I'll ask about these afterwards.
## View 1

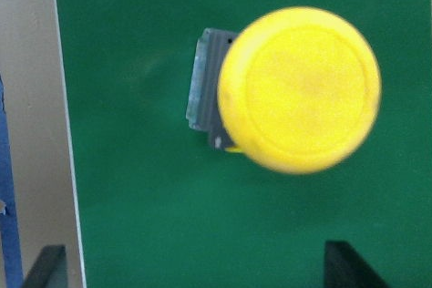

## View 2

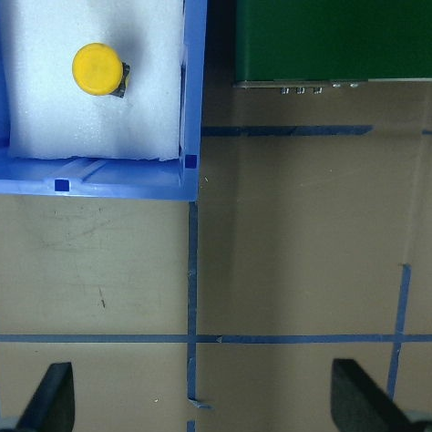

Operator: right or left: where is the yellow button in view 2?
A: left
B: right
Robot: A
